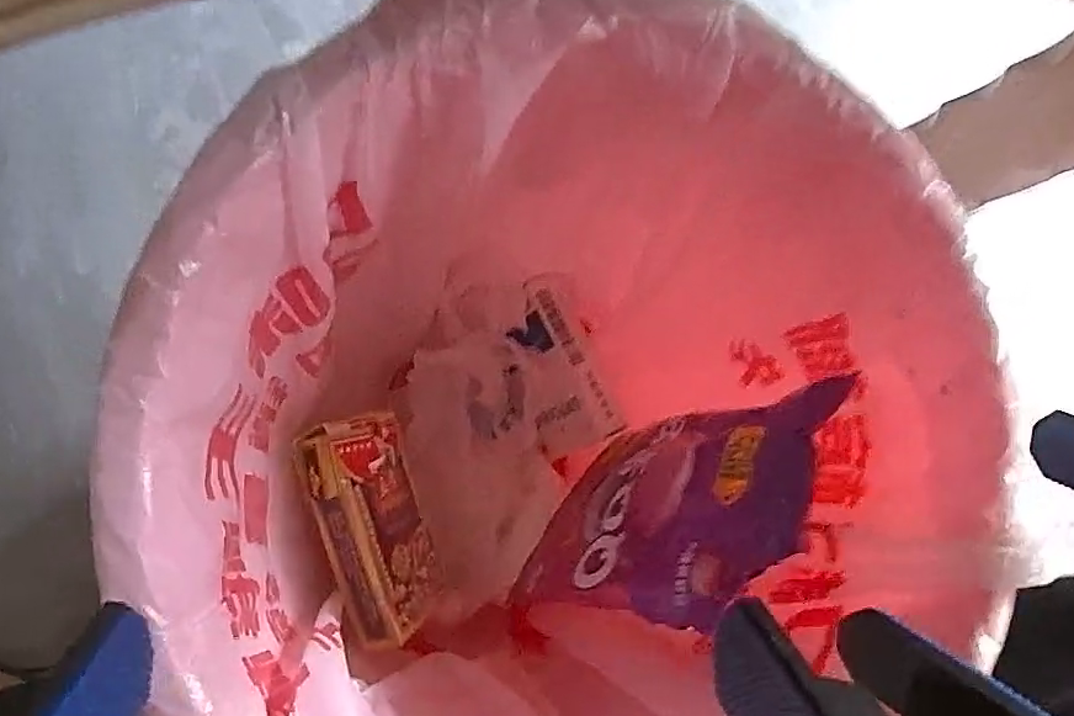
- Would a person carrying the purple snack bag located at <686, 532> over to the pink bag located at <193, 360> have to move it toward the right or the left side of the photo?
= left
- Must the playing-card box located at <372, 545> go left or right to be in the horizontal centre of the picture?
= right
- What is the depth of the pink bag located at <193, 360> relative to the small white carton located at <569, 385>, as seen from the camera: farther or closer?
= closer
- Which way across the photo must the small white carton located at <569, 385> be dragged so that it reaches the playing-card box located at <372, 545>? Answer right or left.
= left
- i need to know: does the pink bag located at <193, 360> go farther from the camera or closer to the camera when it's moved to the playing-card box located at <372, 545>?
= farther
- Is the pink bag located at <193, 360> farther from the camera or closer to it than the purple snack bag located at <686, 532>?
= closer
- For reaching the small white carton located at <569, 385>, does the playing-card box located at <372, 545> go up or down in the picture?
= up
